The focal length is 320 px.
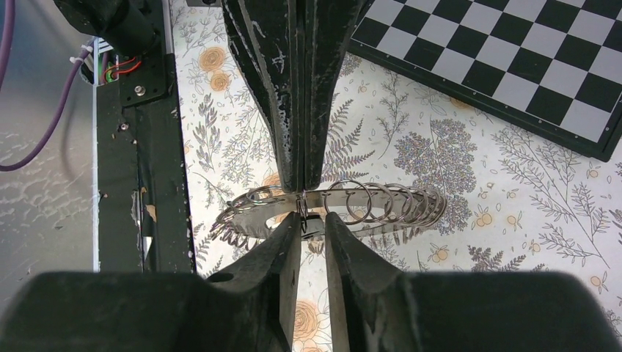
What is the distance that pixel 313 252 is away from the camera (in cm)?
34.9

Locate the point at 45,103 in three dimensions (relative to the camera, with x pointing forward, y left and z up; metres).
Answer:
(0.468, 0.400, 0.113)

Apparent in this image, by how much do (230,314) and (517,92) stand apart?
0.390 metres

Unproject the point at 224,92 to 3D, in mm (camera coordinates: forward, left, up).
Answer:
(424, 120, 117)

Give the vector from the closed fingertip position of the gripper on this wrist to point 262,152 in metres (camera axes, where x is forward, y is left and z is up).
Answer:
(0.242, 0.063, 0.051)

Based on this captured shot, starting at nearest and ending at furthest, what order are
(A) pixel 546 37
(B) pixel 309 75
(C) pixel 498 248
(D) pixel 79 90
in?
(B) pixel 309 75, (C) pixel 498 248, (A) pixel 546 37, (D) pixel 79 90

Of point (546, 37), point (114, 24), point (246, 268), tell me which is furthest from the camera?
point (114, 24)

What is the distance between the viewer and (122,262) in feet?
1.246

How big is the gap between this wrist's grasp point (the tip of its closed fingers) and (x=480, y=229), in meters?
0.251

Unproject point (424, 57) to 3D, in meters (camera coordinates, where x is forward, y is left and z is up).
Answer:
(0.367, -0.128, 0.142)

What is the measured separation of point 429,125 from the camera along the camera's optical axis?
36.5 centimetres

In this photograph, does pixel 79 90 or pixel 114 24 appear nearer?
pixel 114 24

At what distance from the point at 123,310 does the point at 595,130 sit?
42.0cm

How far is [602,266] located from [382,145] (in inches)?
9.54

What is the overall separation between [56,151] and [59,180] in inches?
1.82

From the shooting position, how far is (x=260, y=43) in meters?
0.099

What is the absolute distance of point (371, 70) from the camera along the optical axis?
1.302 feet

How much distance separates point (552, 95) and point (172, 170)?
0.446 metres

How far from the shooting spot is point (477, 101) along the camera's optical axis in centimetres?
34.5

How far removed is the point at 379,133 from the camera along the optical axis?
37.3 cm

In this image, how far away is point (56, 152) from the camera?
440 millimetres

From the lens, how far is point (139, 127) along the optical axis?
427 mm

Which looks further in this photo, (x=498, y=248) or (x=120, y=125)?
(x=120, y=125)

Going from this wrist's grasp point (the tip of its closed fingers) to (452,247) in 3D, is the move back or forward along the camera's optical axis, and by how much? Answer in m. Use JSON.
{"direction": "forward", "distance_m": 0.178}

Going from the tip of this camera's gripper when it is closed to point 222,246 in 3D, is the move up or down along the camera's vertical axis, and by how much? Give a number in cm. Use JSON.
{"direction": "down", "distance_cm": 6.0}

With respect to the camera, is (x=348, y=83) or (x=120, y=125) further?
(x=120, y=125)

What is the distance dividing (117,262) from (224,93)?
0.817 ft
